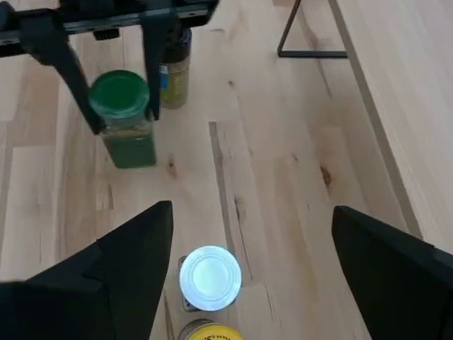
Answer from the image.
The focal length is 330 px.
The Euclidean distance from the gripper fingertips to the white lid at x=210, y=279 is 13.9 centimetres.
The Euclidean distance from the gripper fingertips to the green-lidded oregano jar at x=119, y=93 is 17.9 centimetres.
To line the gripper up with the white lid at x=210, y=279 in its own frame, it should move 2.0 centimetres to the left and 10.3 centimetres down.
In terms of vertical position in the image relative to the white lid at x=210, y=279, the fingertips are further up.
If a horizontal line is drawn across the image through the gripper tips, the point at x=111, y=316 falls below it.
